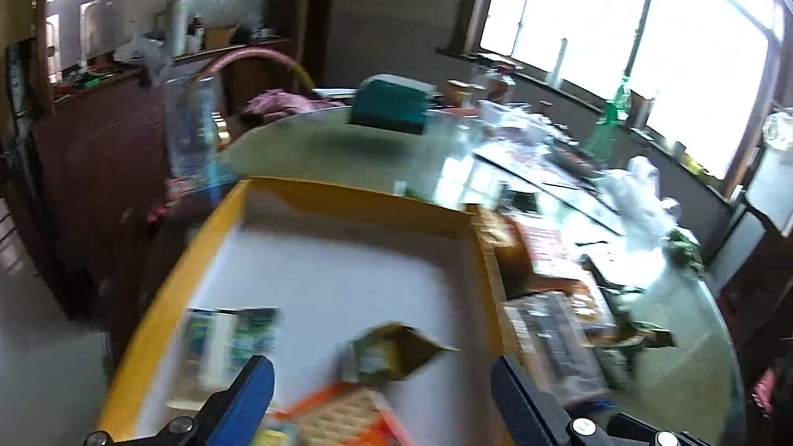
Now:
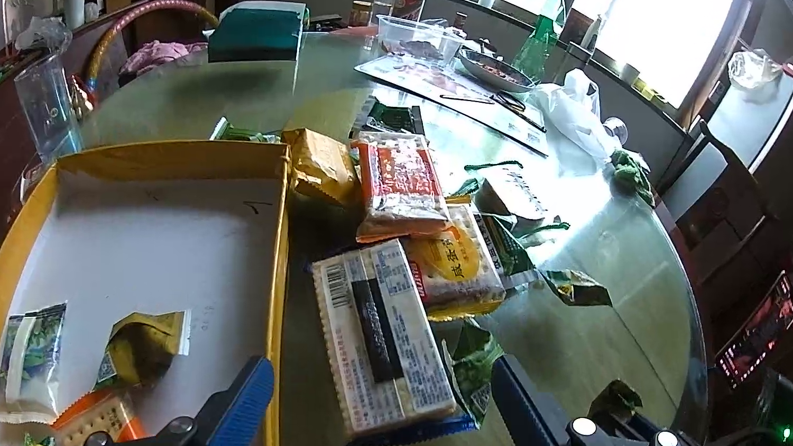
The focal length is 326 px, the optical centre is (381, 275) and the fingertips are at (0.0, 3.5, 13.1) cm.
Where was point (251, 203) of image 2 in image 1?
[439, 254]
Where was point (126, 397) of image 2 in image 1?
[375, 390]
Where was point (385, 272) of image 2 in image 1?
[553, 311]
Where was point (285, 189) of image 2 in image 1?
[485, 248]
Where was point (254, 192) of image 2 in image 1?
[439, 246]
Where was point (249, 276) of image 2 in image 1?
[452, 308]
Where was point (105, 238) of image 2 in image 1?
[306, 259]
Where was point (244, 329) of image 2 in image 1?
[459, 345]
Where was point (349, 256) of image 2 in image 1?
[527, 299]
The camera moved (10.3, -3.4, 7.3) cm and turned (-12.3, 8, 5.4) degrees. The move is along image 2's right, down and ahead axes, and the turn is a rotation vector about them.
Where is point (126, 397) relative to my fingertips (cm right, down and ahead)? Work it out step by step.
In image 1: (375, 390)
Lens distortion: too large to triangulate
Depth by eye ≈ 12.1 cm
Right of the camera ≈ -13.2 cm
Down from the camera ≈ 6.3 cm
From the fingertips = (right, down, depth) − fingertips = (-13.2, 6.3, 12.1) − (0.0, 3.5, 13.1) = (-13.2, 2.8, -1.0) cm
Between the fingers? no
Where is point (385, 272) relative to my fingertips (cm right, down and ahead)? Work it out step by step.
In image 1: (553, 311)
Lens distortion: too large to triangulate
Depth by eye ≈ 18.3 cm
Right of the camera = (x − centre x) × depth / focal length = (385 − 381) × 18.3 / 326 = 0.2 cm
Down from the camera = (y − centre y) × depth / focal length = (272 − 275) × 18.3 / 326 = -0.2 cm
From the fingertips = (right, down, depth) − fingertips = (0.2, -0.2, 18.3) − (0.0, 3.5, 13.1) = (0.2, -3.7, 5.2) cm
Between the fingers? no
